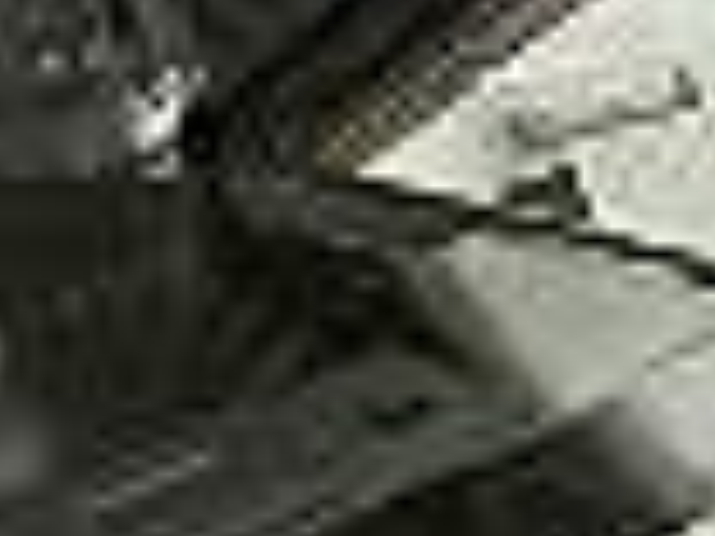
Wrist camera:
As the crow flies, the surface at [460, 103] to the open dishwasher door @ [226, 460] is 459 mm.
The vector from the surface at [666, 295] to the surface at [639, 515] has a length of 222 mm.
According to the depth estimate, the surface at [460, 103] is 844 mm from the camera.
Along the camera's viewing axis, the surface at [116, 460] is 440 mm out.
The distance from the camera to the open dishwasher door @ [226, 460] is 437 mm.
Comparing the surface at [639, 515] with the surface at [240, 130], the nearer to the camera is the surface at [639, 515].
